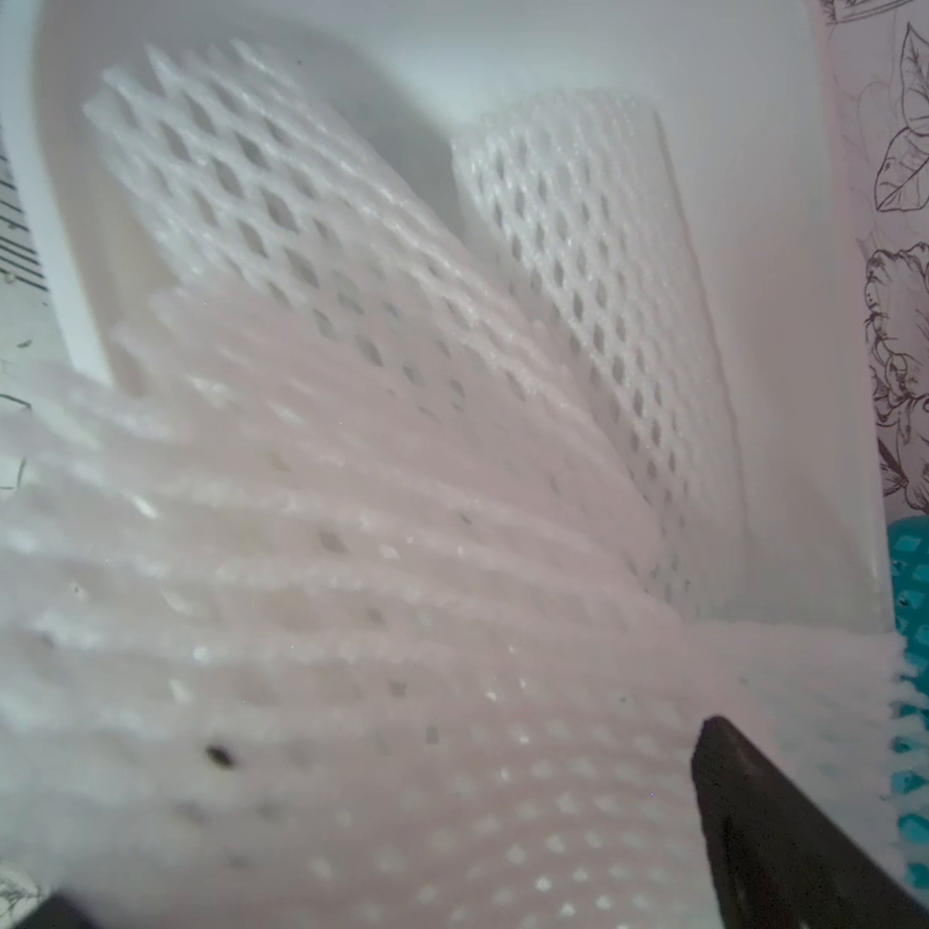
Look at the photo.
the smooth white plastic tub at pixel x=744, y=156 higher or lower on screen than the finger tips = higher
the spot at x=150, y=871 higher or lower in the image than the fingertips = lower
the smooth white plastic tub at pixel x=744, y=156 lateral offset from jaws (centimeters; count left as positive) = -6.8
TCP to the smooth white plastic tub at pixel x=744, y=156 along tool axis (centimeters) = 9.1
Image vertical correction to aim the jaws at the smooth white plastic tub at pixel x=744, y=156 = up
